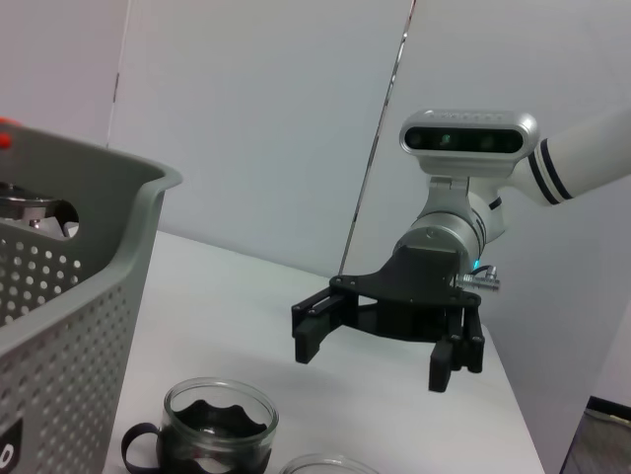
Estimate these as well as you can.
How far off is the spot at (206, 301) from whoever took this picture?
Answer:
68.4 cm
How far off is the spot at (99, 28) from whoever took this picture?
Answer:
77.0 cm
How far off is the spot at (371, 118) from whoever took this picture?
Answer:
83.2 cm
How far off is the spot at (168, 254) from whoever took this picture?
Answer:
81.2 cm
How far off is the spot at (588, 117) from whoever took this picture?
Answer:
79.0 cm
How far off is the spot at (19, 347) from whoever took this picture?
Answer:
19.9 cm
